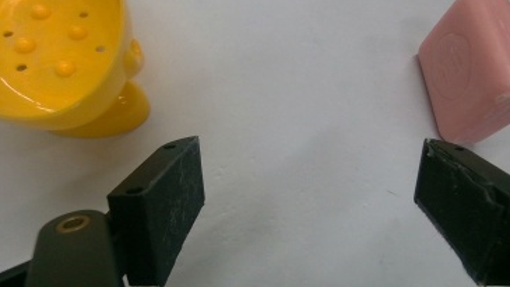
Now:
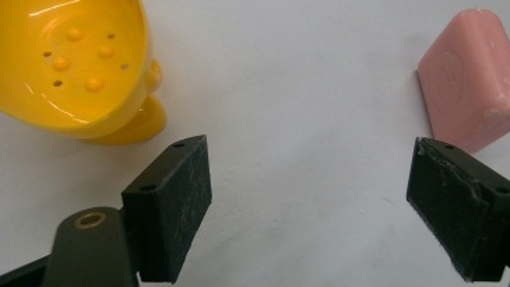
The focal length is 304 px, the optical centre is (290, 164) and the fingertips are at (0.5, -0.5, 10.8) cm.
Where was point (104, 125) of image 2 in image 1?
[75, 114]
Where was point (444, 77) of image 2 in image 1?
[449, 61]
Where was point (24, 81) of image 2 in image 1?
out of view
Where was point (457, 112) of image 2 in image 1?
[464, 98]
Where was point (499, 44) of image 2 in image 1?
[509, 24]
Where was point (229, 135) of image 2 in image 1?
[220, 125]
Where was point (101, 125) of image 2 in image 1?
[71, 114]
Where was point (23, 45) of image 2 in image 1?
out of view
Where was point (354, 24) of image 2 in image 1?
[350, 6]
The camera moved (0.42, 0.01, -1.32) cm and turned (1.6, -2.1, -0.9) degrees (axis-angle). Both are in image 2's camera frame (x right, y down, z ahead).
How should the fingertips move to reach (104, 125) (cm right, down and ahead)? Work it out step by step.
Same point in image 1: (75, 114)
Lens distortion: small
Without the rotation = (75, 114) rotated by (-1.6, 2.1, 0.9) degrees = (93, 121)
Shift in x = 93 - 104 = -11 px
Pixels from centre = 93 - 290 = -197 px
Depth = (focal length · move right - pixels from centre · move ahead) / shift = (304 · 0.42 - (-197) · (-1.32)) / (-11) = (127.68 - 260.04) / (-11) = -132.36 / (-11) = 12.0 cm
Right of the camera = (x - centre x) · depth / focal length = (104 - 290) · 12.0 / 304 = -7.3 cm
Down from the camera = (y - centre y) · depth / focal length = (125 - 164) · 12.0 / 304 = -1.5 cm
From the fingertips = (right, down, depth) - fingertips = (-7.3, -1.5, 12.0) - (0.5, -0.5, 10.8) = (-7.8, -1.0, 1.2) cm
Between the fingers? no
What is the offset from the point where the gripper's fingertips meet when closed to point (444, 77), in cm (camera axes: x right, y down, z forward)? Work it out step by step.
Same point in image 1: (449, 61)
Lens distortion: small
Without the rotation = (449, 61) rotated by (-1.6, 2.1, 0.9) degrees = (464, 71)
Shift in x = 464 - 444 = 20 px
Pixels from centre = 464 - 290 = 174 px
Depth = (focal length · move right - pixels from centre · move ahead) / shift = (304 · 0.42 - 174 · (-1.32)) / 20 = (127.68 - (-229.68)) / 20 = 357.36 / 20 = 17.9 cm
Right of the camera = (x - centre x) · depth / focal length = (444 - 290) · 17.9 / 304 = 9.1 cm
Down from the camera = (y - centre y) · depth / focal length = (77 - 164) · 17.9 / 304 = -5.1 cm
From the fingertips = (right, down, depth) - fingertips = (9.1, -5.1, 17.9) - (0.5, -0.5, 10.8) = (8.6, -4.6, 7.1) cm
Between the fingers? no
